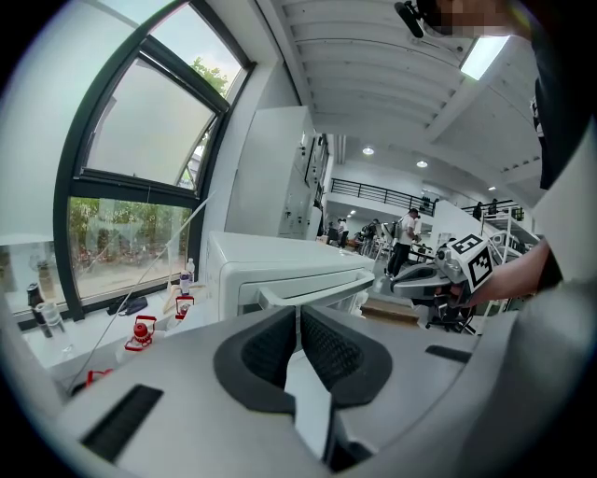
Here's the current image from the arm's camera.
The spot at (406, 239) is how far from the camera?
266.1 centimetres
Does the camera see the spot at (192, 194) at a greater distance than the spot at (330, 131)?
no
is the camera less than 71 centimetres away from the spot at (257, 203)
no
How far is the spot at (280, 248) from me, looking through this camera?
31.5 centimetres
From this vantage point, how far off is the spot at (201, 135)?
93.2 centimetres
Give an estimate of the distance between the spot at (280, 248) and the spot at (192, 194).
103.9 centimetres
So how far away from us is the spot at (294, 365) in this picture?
26.0 centimetres
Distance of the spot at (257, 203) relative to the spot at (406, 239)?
320.4 centimetres
